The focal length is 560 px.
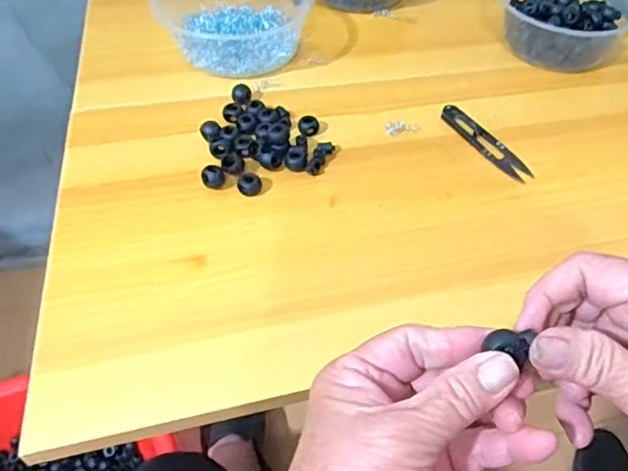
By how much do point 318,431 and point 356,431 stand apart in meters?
0.02

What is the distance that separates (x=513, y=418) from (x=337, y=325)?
16.0cm

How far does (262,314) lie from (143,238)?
0.10 meters

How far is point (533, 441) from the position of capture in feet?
0.67

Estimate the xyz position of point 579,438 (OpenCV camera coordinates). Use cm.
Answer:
(10.8, 8.3, 21.8)

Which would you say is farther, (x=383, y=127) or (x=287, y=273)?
(x=383, y=127)

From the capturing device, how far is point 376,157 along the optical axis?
1.475 ft

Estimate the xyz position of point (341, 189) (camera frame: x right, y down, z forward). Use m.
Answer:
(0.022, -0.035, 0.429)

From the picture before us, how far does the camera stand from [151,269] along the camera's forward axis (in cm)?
38.7

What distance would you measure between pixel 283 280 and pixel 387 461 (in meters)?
0.20

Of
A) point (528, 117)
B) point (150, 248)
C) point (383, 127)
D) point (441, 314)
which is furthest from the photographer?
point (528, 117)

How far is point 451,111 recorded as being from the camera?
476 mm

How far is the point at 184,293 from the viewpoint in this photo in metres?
0.38

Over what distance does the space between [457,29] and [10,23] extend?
526 mm

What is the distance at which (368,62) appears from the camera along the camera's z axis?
542 millimetres

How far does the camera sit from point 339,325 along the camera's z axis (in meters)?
0.35

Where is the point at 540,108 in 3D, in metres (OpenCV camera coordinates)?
(0.227, -0.127, 0.533)

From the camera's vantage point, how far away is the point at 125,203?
421 millimetres

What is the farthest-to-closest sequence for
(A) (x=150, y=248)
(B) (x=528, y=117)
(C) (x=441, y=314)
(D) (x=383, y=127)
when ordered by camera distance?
(B) (x=528, y=117) > (D) (x=383, y=127) > (A) (x=150, y=248) > (C) (x=441, y=314)

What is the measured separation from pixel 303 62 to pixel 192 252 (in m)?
0.24

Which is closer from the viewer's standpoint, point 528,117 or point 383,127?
point 383,127

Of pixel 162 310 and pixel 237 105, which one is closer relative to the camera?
pixel 162 310

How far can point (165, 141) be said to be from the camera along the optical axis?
17.97 inches
